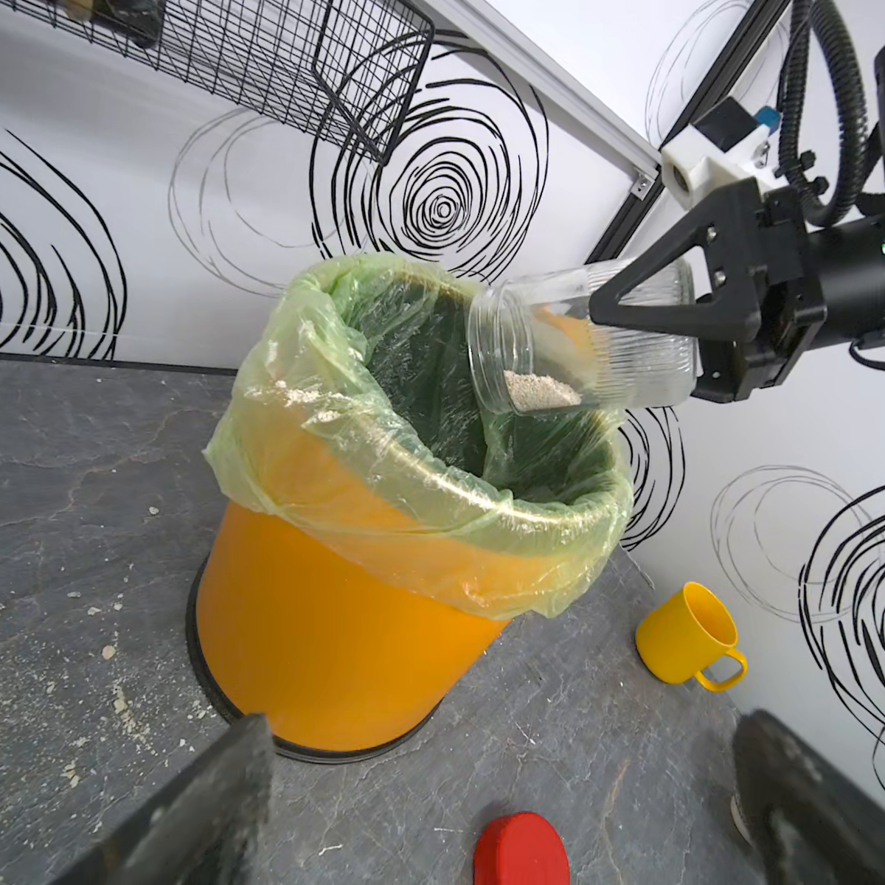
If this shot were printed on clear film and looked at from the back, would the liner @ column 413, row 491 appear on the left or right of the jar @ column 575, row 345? Right.
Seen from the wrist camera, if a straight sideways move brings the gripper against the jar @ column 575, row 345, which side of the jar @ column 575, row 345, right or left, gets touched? Left.
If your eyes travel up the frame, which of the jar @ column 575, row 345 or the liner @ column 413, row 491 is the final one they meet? The jar.
